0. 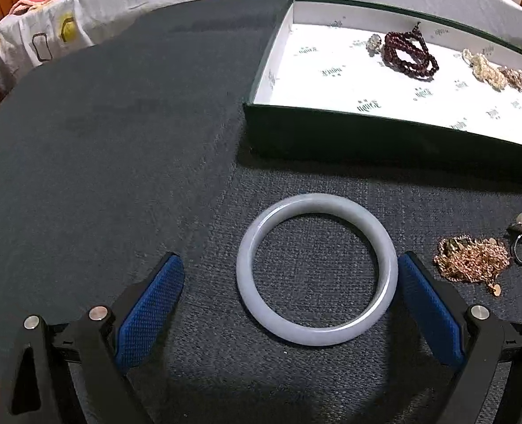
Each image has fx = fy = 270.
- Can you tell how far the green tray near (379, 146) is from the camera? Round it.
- The green tray near (379, 146) sits 13 centimeters from the camera.
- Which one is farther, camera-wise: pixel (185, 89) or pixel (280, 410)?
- Between pixel (280, 410) and pixel (185, 89), the one that lies farther from the camera is pixel (185, 89).
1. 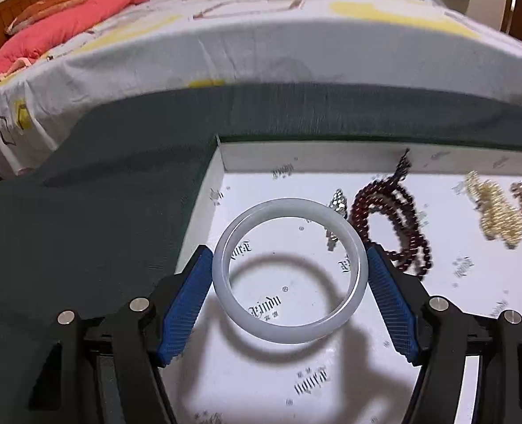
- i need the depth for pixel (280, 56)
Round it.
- Measured from the camera, pixel (280, 56) is 34 centimeters away.
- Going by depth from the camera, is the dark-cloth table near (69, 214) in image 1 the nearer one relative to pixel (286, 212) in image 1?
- no
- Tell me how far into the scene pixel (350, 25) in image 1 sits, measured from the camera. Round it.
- Pixel (350, 25) in image 1 is at a depth of 29 centimeters.
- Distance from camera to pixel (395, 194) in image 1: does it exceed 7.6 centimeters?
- yes
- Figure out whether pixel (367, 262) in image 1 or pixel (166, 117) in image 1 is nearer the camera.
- Between pixel (166, 117) in image 1 and pixel (367, 262) in image 1, the one closer to the camera is pixel (367, 262) in image 1.
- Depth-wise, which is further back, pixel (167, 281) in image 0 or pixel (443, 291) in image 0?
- Seen from the camera, of pixel (167, 281) in image 0 and pixel (443, 291) in image 0 the further one is pixel (167, 281) in image 0.
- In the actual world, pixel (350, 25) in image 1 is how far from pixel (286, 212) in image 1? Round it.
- As the crow flies, pixel (350, 25) in image 1 to pixel (286, 212) in image 1 is 32 centimeters.
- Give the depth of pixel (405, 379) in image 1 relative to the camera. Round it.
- From the lens, pixel (405, 379) in image 1 is about 11 centimeters away.
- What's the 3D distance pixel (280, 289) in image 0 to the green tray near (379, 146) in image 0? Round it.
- Measured in 3D, the distance from pixel (280, 289) in image 0 to the green tray near (379, 146) in image 0 is 9 centimeters.
